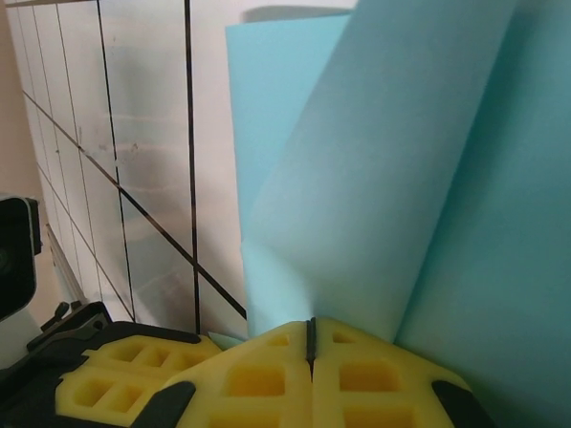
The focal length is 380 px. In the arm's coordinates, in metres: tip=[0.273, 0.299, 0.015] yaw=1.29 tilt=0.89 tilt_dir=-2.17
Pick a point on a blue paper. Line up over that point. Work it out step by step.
Blue paper: at (509, 309)
Where the gripper would land: (326, 334)
Gap right in the image ≈ 0.042 m
Gap up in the image ≈ 0.024 m
Image right, in the arm's axes = (cos(yaw), sin(yaw)) = (cos(1.29), sin(1.29)) = (0.277, 0.961)
Image up, in the arm's axes = (-sin(yaw), cos(yaw)) = (-0.961, 0.277)
Move = gap right * image right + gap up * image up = 0.042 * (0.277, 0.961) + 0.024 * (-0.961, 0.277) = (-0.011, 0.047) m
New position = tip + move = (0.273, 0.299) + (-0.011, 0.047) = (0.262, 0.346) m
Length of the move = sqrt((-0.011)^2 + 0.047^2) = 0.048 m
Already lined up (within 0.02 m)? 0.048 >= 0.02, so no
